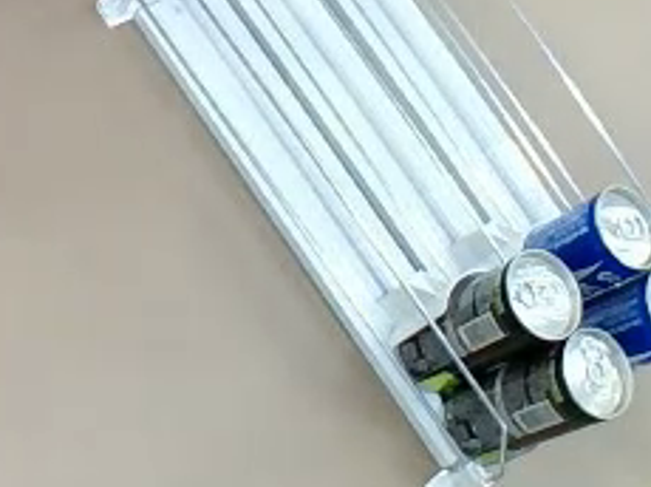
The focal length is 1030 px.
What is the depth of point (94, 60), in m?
0.611
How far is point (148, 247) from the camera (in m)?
0.585
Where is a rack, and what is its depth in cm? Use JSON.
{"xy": [355, 106], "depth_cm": 68.4}
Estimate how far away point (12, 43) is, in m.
0.589
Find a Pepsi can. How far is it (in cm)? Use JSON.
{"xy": [607, 236], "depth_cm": 55.6}
